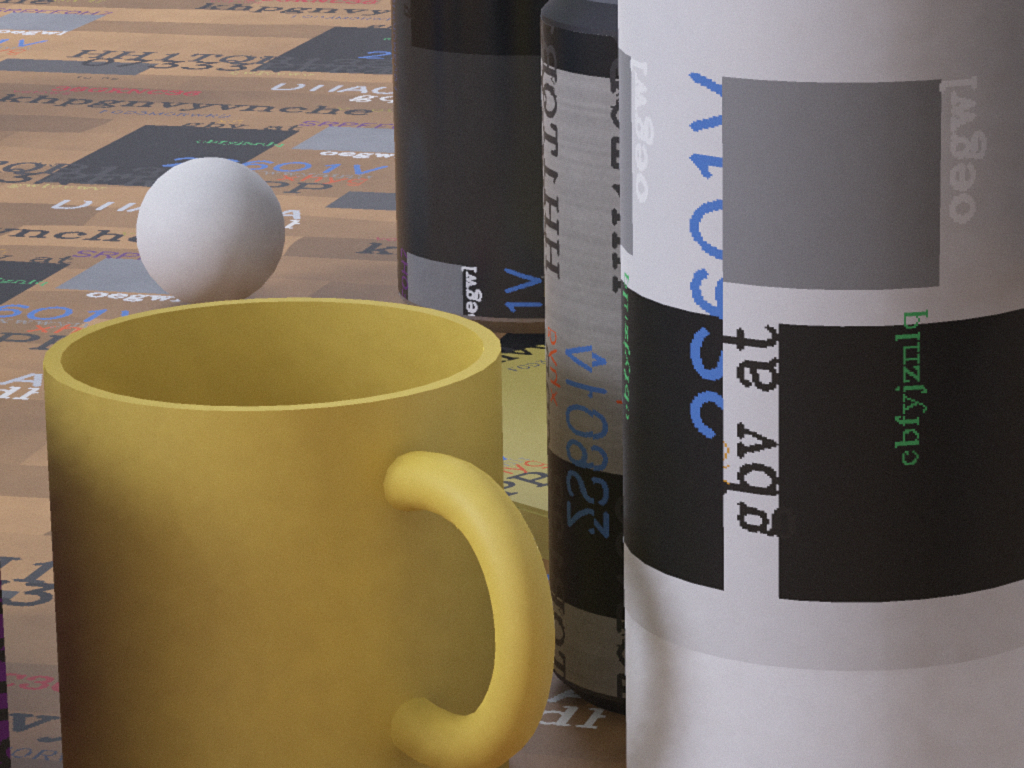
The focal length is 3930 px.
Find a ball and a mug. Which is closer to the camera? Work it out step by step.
Ball: at (210, 231), depth ≈ 103.2 cm
Mug: at (290, 541), depth ≈ 65.8 cm
Depths: 65.8 < 103.2
Closer: mug
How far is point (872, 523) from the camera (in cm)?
62.9
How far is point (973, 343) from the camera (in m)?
0.625
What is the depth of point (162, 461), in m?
0.658
